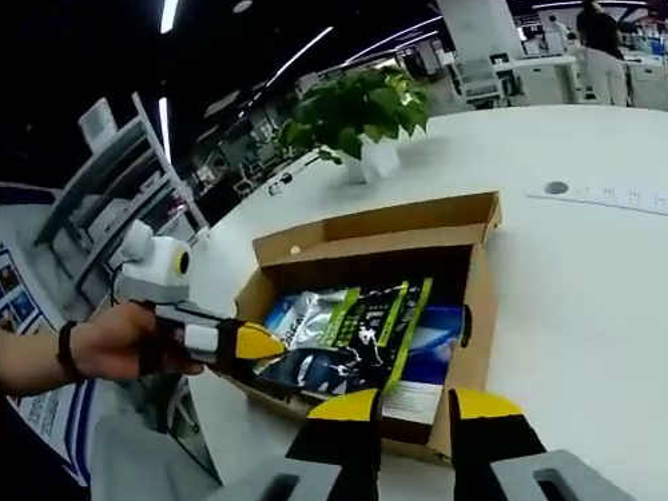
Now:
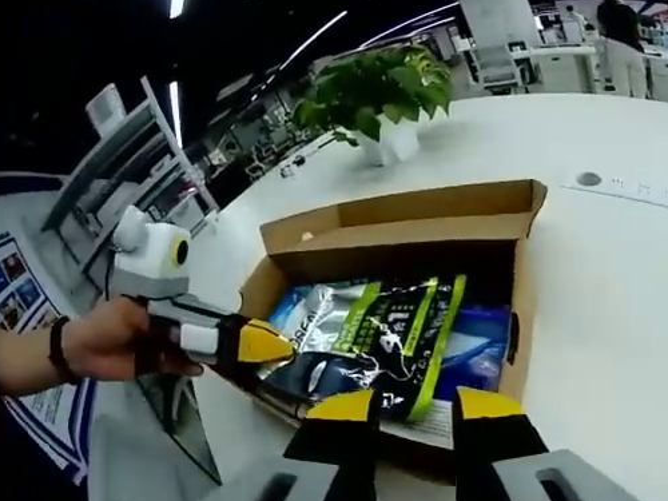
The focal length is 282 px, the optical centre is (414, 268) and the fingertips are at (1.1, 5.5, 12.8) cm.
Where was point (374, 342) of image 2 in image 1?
[354, 337]
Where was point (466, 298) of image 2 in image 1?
[432, 297]
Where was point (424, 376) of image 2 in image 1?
[394, 362]
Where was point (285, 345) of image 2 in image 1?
[277, 344]
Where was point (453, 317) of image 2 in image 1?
[420, 313]
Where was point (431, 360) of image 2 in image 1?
[400, 349]
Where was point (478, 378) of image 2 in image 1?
[443, 364]
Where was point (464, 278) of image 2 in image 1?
[430, 280]
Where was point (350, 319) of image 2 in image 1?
[333, 320]
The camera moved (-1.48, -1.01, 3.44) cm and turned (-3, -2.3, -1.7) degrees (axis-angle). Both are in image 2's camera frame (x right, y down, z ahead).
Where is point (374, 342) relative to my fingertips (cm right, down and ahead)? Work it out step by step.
Match in image 1: (354, 337)
Lens distortion: small
Without the rotation = (354, 337) rotated by (3, 2.3, 1.7) degrees = (365, 319)
Shift in y = 319 - 342 = -23 px
Pixels from centre = 319 - 268 = 51 px
Depth = (focal length × move down - pixels from centre × move ahead) / shift = (282 × (-1.01) - 51 × 3.44) / (-23) = (-284.82 - 175.44) / (-23) = -460.26 / (-23) = 20.0 cm
Right of the camera ≈ -2.9 cm
Down from the camera ≈ 5.5 cm
From the fingertips = (right, down, depth) - fingertips = (-2.9, 5.5, 20.0) - (1.1, 5.5, 12.8) = (-4.0, 0.0, 7.2) cm
Between the fingers? no
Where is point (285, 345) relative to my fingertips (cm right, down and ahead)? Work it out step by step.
Match in image 1: (277, 344)
Lens distortion: large, but it has little effect on this depth
Without the rotation = (277, 344) rotated by (3, 2.3, 1.7) degrees = (290, 323)
Shift in y = 323 - 345 = -22 px
Pixels from centre = 323 - 268 = 55 px
Depth = (focal length × move down - pixels from centre × move ahead) / shift = (282 × (-1.01) - 55 × 3.44) / (-22) = (-284.82 - 189.2) / (-22) = -474.02 / (-22) = 21.5 cm
Right of the camera ≈ -10.9 cm
Down from the camera ≈ 6.6 cm
From the fingertips = (right, down, depth) - fingertips = (-10.9, 6.6, 21.5) - (1.1, 5.5, 12.8) = (-12.0, 1.1, 8.7) cm
Between the fingers? no
